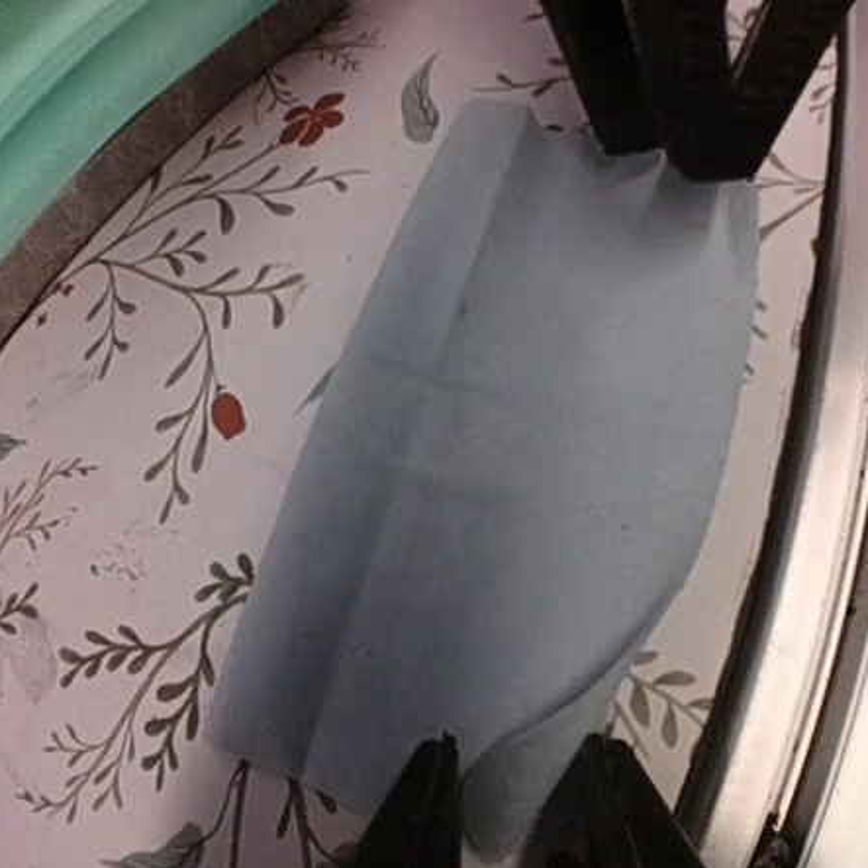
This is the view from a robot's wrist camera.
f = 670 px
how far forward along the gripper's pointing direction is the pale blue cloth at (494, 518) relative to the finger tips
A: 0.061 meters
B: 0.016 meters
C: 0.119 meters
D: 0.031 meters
D: 0.031 meters
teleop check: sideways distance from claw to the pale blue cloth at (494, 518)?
left 0.005 meters
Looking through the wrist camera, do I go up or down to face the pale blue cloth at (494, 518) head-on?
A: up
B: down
A: up
